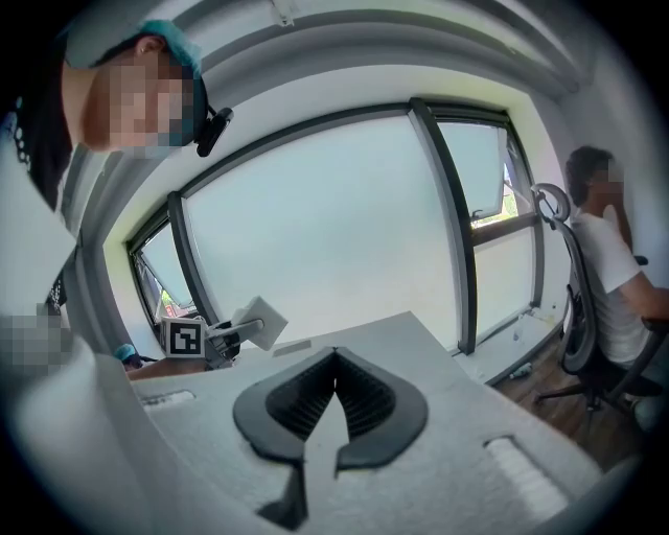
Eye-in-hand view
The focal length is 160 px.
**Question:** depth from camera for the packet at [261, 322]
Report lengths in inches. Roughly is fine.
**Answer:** Estimated at 12 inches.

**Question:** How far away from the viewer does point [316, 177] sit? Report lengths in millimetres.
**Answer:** Looks like 793 millimetres.

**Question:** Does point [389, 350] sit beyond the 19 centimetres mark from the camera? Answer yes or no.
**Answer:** yes

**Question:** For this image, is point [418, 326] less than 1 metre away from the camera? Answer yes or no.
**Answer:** yes

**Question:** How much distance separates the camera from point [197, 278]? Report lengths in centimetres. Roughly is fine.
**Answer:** Its depth is about 84 centimetres.

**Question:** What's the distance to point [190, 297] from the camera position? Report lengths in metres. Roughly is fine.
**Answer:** Point [190, 297] sits about 1.10 metres away.

